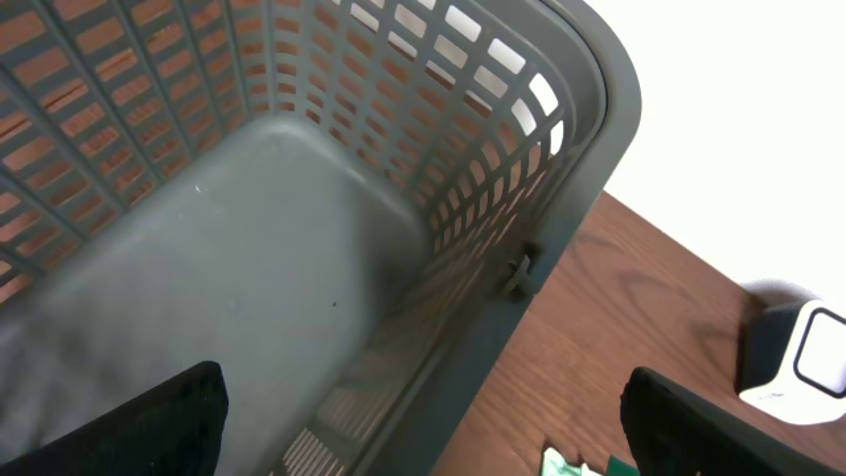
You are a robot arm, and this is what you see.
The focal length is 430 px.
How far does the camera sit from the grey plastic lattice basket located at (403,130)? 38.7 centimetres
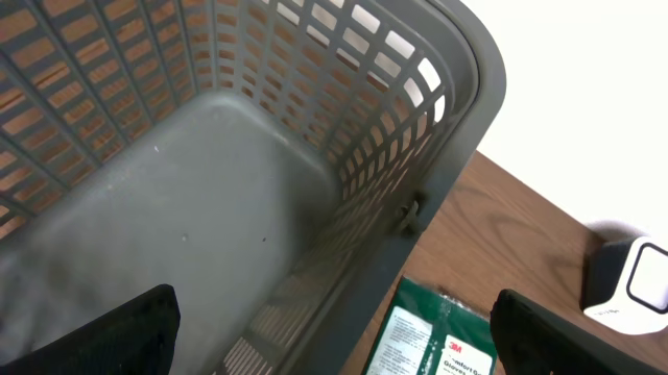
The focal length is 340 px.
How far does the camera sit from the grey plastic lattice basket located at (231,129)? 45.5 centimetres
